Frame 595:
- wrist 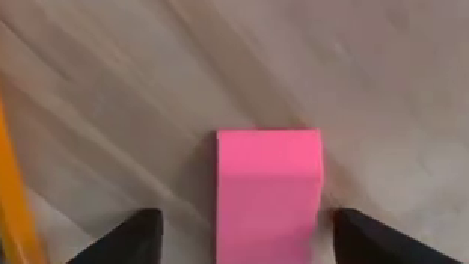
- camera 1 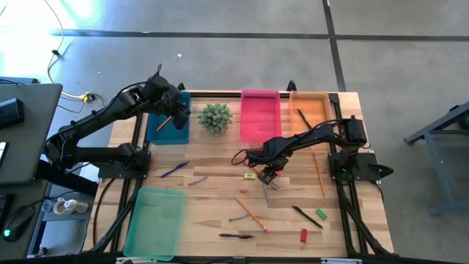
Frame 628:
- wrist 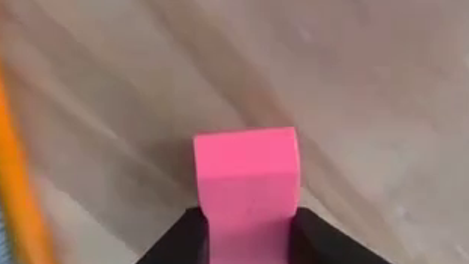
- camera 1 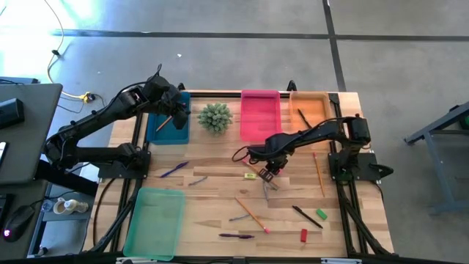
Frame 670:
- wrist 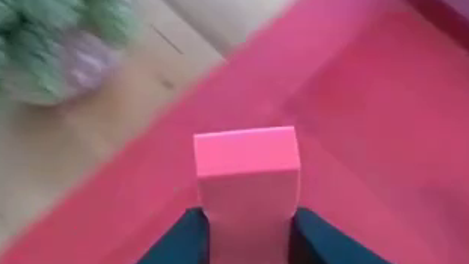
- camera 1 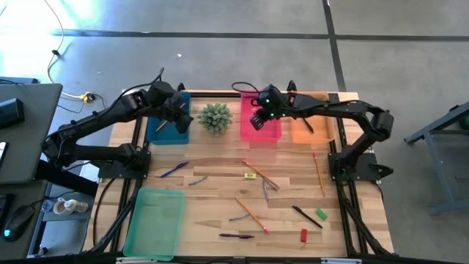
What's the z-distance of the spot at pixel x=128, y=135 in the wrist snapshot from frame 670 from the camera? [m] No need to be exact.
It's 0.27m away.

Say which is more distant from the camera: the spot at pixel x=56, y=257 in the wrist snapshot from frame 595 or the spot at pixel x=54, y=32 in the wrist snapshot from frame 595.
My answer is the spot at pixel x=56, y=257 in the wrist snapshot from frame 595.

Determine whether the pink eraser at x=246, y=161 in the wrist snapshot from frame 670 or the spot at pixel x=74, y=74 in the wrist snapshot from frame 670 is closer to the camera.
Going with the pink eraser at x=246, y=161 in the wrist snapshot from frame 670.

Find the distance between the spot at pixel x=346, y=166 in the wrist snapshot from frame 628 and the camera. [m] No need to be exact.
Maybe 0.12m.

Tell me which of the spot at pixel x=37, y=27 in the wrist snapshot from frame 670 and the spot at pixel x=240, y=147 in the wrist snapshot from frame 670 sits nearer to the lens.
Should be the spot at pixel x=240, y=147 in the wrist snapshot from frame 670.

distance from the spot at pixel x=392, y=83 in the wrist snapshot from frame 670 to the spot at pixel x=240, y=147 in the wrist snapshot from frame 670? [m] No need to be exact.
About 0.20m apart.

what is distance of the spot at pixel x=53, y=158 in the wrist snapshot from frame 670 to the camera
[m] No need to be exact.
0.27m from the camera.

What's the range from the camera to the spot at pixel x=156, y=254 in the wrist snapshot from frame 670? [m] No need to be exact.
Maybe 0.08m.

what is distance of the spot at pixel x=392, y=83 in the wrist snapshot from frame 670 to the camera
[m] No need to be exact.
I'd estimate 0.27m.

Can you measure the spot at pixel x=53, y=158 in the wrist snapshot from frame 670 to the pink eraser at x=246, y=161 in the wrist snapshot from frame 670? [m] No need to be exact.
Roughly 0.20m.

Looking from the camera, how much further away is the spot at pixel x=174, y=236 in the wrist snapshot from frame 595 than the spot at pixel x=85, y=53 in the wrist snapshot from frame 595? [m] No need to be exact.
The spot at pixel x=174, y=236 in the wrist snapshot from frame 595 is 0.02m farther back.

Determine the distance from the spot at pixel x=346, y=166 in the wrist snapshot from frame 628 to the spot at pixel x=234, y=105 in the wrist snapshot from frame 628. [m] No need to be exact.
Somewhere around 0.03m.

